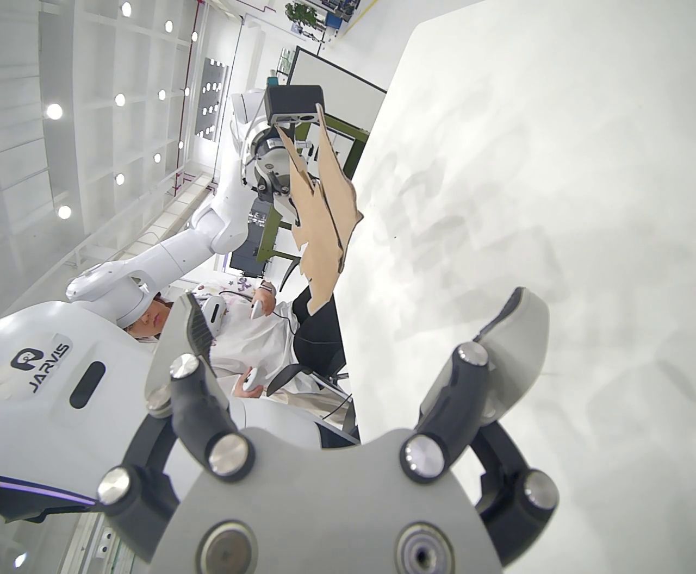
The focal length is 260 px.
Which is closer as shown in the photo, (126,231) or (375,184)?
(375,184)

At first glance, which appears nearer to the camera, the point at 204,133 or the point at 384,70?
the point at 384,70

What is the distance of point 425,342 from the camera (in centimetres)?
31.4

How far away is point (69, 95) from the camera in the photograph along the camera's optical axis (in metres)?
3.437

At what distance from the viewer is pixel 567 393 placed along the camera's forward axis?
16.2 cm

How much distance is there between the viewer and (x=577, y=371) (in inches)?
6.29

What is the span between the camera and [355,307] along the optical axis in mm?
535

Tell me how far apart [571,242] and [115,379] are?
0.568 metres

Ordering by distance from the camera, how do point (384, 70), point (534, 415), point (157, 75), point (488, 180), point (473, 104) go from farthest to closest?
point (157, 75), point (384, 70), point (473, 104), point (488, 180), point (534, 415)

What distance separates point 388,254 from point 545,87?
0.286 meters

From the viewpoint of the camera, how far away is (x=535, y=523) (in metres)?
0.053

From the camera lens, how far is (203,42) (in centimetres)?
528.9

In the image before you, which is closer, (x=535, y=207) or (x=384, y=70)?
(x=535, y=207)

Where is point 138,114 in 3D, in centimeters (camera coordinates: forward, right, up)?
(483.5, -401.7, 311.3)

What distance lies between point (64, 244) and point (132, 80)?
10.478ft

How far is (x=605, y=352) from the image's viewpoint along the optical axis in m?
0.147

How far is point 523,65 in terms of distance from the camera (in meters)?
0.248

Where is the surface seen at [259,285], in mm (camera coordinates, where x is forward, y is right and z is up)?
(1091, -351, -50)

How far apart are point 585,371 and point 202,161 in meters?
7.635

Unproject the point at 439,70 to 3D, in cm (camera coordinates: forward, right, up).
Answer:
(40.5, 15.9, 33.0)

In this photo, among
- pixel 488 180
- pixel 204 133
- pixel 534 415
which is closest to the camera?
pixel 534 415

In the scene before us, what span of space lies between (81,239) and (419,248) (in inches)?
253.35

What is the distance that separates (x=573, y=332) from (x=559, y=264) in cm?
5.0
